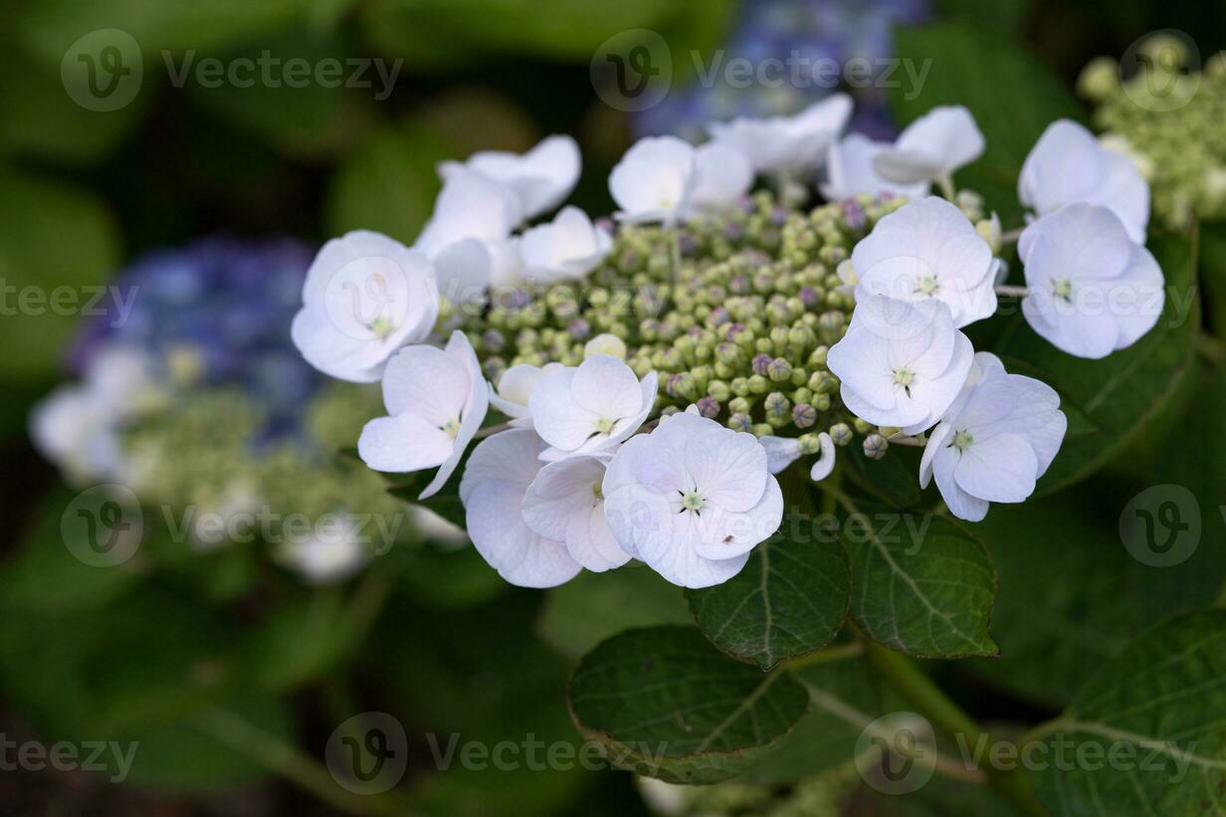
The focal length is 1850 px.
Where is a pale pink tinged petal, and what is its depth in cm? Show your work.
Pixel: (403, 445)
Opposite edges: (359, 443), (453, 445)
Apparent span = √((453 - 359)² + (445 - 443)²) = 94 px
Real span ≈ 1.9 cm
Depth = focal length · real span / apparent span = 1850 · 1.9 / 94 = 37.4 cm
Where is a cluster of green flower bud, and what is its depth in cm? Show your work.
Pixel: (708, 314)
Opposite edges: (462, 327), (852, 306)
Apparent span = √((852 - 462)² + (327 - 306)²) = 391 px
Real span ≈ 8.6 cm
Depth = focal length · real span / apparent span = 1850 · 8.6 / 391 = 40.7 cm
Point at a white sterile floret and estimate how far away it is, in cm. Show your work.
Pixel: (691, 500)
Opposite edges: (606, 475), (779, 524)
Apparent span = √((779 - 606)² + (524 - 475)²) = 180 px
Real span ≈ 3.5 cm
Depth = focal length · real span / apparent span = 1850 · 3.5 / 180 = 36.0 cm
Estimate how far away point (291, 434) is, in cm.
67.0
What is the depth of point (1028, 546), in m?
0.537
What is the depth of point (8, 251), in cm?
75.9
